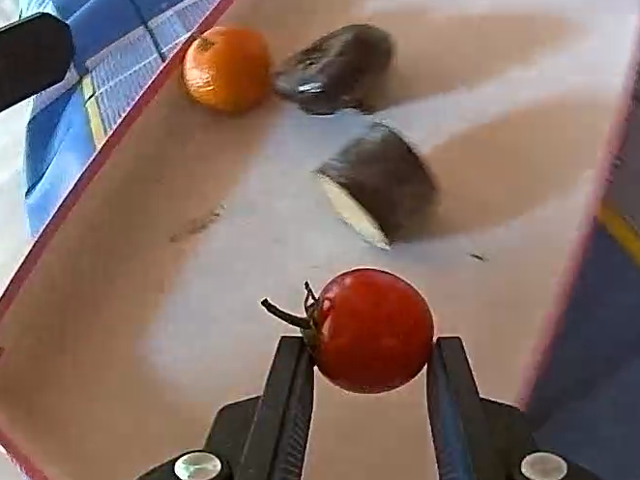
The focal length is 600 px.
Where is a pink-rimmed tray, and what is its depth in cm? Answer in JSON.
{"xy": [126, 329], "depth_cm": 21.7}
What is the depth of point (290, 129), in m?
0.254
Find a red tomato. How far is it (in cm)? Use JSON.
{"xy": [372, 320], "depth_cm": 11.5}
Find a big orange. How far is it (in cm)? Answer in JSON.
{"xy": [227, 67], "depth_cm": 24.2}
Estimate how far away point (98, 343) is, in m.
0.217
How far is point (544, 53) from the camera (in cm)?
24.3
